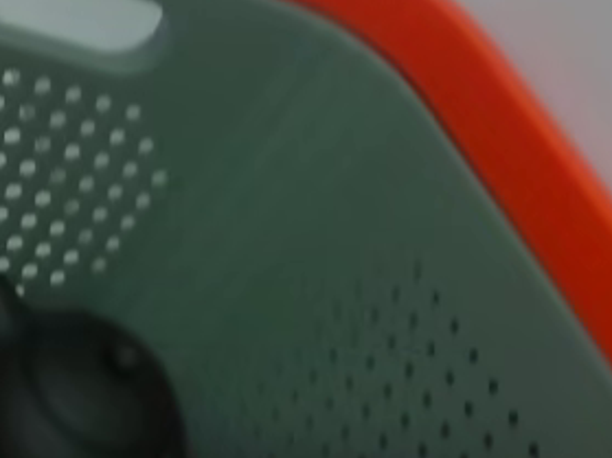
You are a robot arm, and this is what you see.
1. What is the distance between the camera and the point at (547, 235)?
The point at (547, 235) has a depth from the camera of 13.9 inches.
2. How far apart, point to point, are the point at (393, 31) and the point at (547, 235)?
The distance separating the point at (393, 31) and the point at (547, 235) is roughly 3.0 inches.
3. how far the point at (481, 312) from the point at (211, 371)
The distance separating the point at (481, 312) and the point at (211, 371) is roughly 4.2 inches.
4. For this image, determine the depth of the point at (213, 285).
The camera sees the point at (213, 285) at a depth of 16.9 inches.
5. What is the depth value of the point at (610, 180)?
In camera coordinates, the point at (610, 180) has a depth of 14.2 inches.
